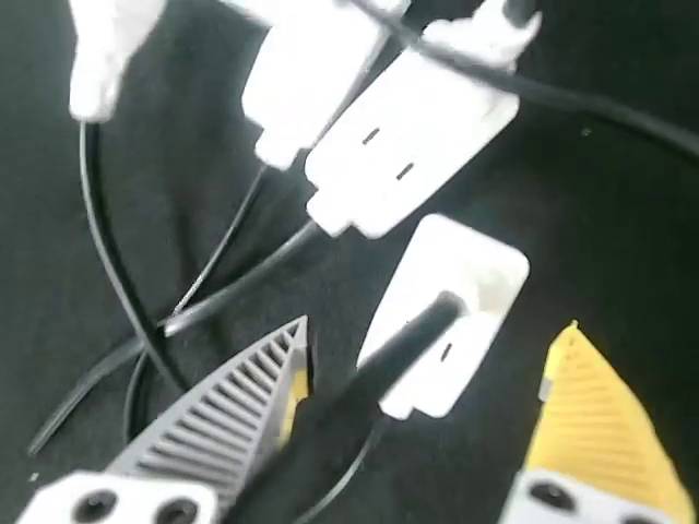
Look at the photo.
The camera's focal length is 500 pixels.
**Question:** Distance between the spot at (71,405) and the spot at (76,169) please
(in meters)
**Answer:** 0.074 meters or so.

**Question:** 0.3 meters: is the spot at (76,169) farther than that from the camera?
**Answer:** nope

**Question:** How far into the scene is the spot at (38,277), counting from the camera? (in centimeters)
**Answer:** 15.1 centimeters or so.

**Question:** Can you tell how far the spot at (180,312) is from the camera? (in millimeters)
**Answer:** Around 136 millimeters.

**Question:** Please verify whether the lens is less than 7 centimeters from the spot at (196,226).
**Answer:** nope

